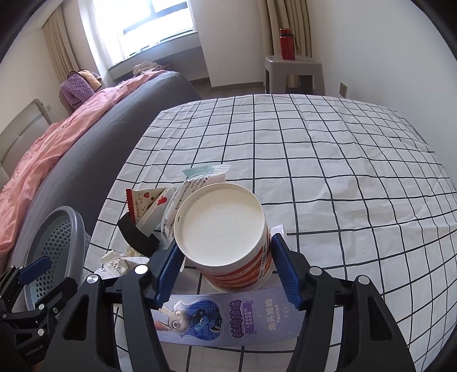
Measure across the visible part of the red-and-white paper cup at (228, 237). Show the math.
True span: about 4.9 cm
Edges: (182, 251), (267, 226)
Span in the image = sqrt((267 - 182)^2 + (251 - 226)^2) = 89 px
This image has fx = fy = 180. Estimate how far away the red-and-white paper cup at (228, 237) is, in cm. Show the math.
Distance = focal length * true span / span in the image = 180 * 4.9 / 89 = 9.9 cm
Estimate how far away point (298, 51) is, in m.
1.118
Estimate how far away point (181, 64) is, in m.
1.764
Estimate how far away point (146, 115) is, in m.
0.626
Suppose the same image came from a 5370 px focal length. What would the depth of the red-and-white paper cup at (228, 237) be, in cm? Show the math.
Distance = focal length * true span / span in the image = 5370 * 4.9 / 89 = 295.7 cm
